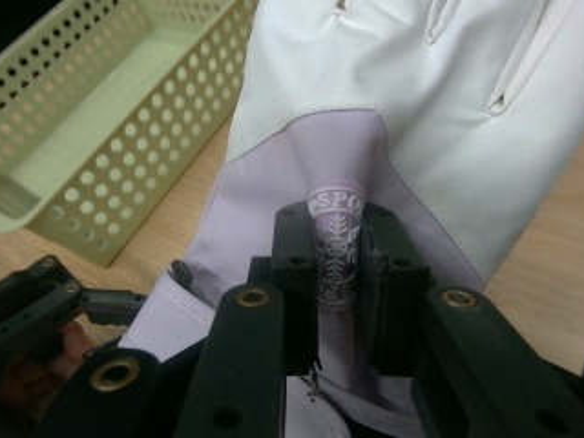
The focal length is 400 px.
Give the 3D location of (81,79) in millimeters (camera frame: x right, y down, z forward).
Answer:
(-232, -154, 435)

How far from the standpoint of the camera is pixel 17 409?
0.671ft

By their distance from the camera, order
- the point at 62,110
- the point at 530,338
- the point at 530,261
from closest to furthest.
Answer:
the point at 530,338 < the point at 530,261 < the point at 62,110

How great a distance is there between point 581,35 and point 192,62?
0.261 meters

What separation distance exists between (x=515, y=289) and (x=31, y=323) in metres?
0.257

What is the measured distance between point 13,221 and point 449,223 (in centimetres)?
25.1

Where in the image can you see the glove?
(417,101)

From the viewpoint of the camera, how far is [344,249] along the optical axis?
3.55 inches

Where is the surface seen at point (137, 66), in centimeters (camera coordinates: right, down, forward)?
(-17.7, -17.6, 45.5)

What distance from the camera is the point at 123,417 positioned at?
4.8 cm

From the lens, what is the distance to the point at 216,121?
35.0cm

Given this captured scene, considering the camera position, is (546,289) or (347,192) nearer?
(347,192)

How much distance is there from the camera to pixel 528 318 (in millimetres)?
216

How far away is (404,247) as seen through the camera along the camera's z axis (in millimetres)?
77

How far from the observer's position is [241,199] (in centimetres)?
11.3

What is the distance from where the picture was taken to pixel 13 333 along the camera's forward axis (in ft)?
0.619

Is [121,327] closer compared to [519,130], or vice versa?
[519,130]

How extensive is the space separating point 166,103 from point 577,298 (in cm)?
29.4
